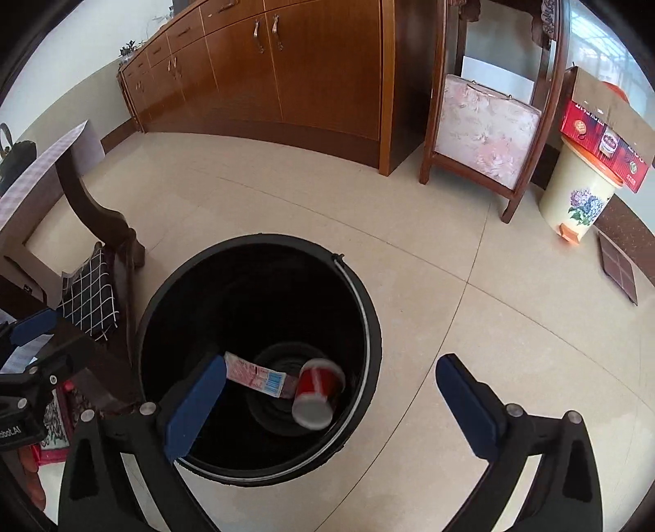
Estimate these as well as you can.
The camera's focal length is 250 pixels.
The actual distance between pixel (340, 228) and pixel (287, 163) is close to 0.379 metres.
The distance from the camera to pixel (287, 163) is 0.786 metres.
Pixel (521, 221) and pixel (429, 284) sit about 0.432 metres from each other.
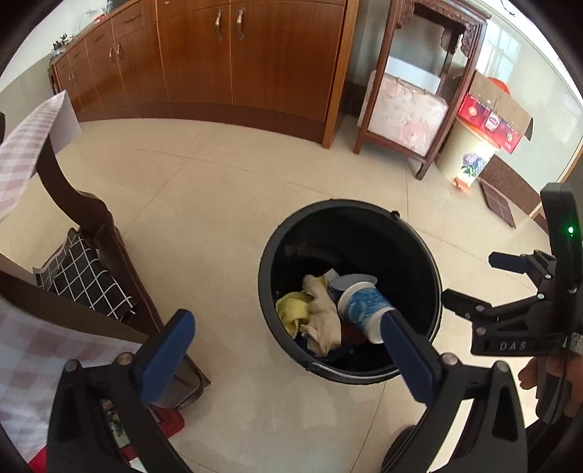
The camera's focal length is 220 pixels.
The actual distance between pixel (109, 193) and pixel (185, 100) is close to 0.540 metres.
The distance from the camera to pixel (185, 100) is 0.785 metres.
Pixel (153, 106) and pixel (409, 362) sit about 1.336 metres from each other.
